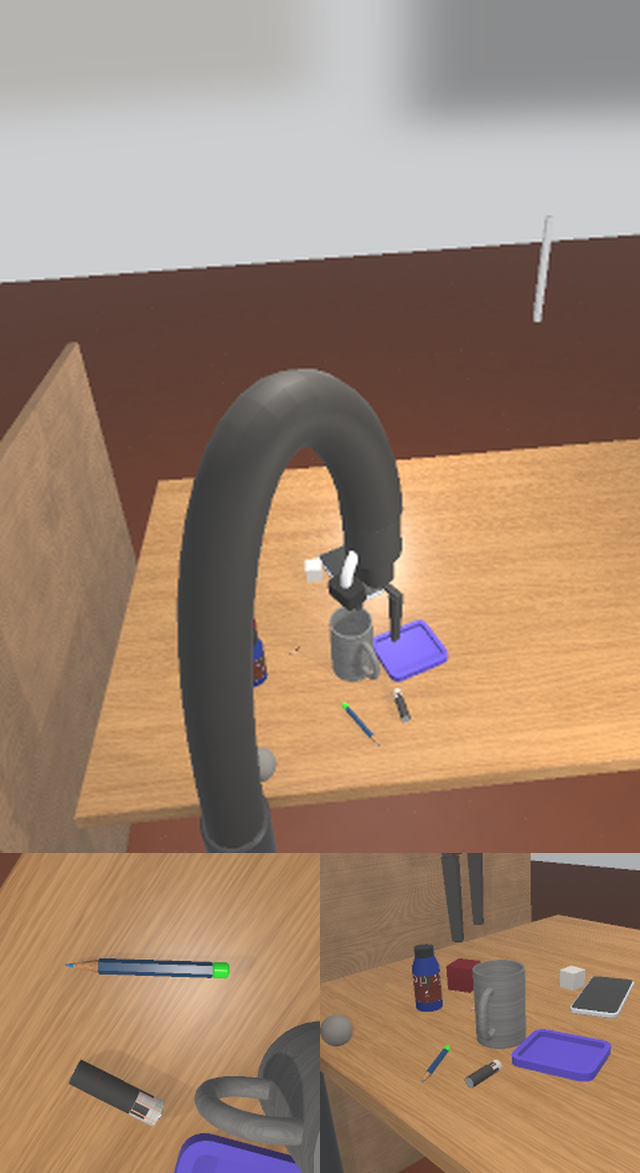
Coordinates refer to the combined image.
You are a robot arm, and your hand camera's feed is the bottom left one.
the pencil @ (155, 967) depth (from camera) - 24.8 centimeters
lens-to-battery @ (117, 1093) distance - 25.0 centimeters
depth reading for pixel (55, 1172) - 27.0 centimeters
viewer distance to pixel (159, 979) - 25.7 centimeters
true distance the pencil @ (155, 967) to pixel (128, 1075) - 6.1 centimeters
